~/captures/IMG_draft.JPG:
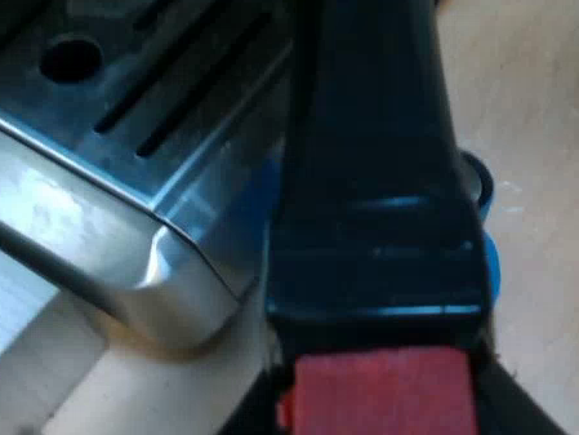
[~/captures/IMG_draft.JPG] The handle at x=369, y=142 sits 10.8 cm from the camera.
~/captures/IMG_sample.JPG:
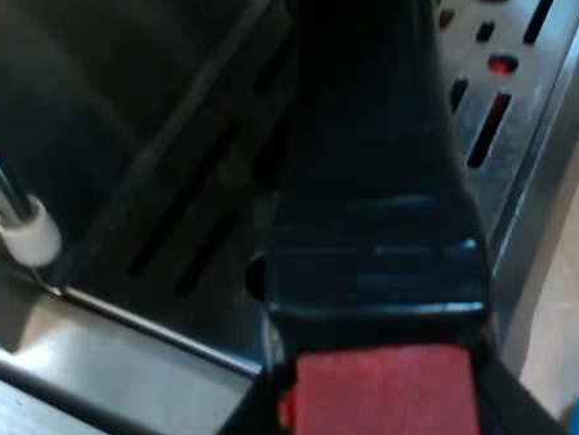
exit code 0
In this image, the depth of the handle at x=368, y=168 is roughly 10.5 cm.
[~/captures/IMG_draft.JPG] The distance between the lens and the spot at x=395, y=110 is 11.1 cm.
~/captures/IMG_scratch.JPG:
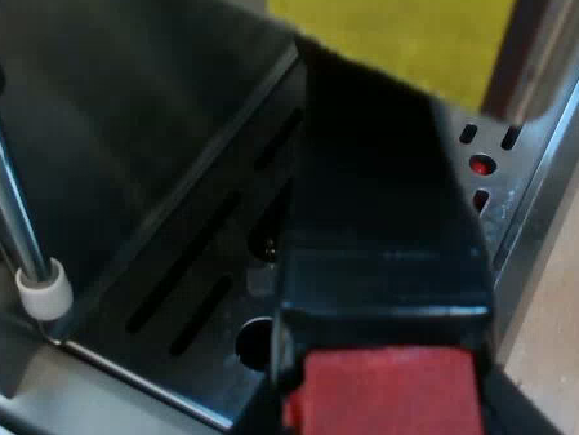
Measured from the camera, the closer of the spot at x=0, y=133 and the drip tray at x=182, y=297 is the spot at x=0, y=133.
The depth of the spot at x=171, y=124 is 26.3 cm.
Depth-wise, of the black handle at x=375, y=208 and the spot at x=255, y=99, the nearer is the black handle at x=375, y=208.
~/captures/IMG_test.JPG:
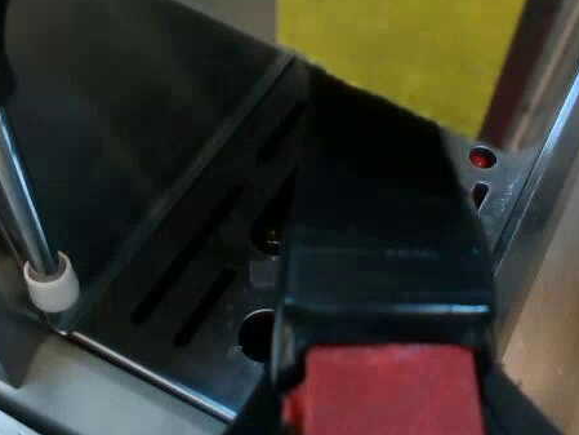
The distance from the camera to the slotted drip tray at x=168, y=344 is 25.1 cm.
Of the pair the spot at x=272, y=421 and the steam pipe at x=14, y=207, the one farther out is the steam pipe at x=14, y=207.
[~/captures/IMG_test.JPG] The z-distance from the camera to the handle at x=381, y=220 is 9.9 cm.
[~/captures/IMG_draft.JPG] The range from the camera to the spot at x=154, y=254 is 21.9 cm.
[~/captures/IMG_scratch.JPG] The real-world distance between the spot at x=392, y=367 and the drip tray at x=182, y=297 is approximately 17.7 cm.
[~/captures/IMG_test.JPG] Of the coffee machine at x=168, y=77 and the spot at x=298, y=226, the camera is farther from the coffee machine at x=168, y=77.
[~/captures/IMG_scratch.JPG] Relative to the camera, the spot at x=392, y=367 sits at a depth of 8.8 cm.
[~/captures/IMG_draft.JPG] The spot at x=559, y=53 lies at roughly 31.1 cm from the camera.
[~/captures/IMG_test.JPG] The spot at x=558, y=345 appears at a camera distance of 32.4 cm.
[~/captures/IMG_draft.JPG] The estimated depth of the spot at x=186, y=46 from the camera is 25.0 cm.
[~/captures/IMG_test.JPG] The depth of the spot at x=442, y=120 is 8.5 cm.
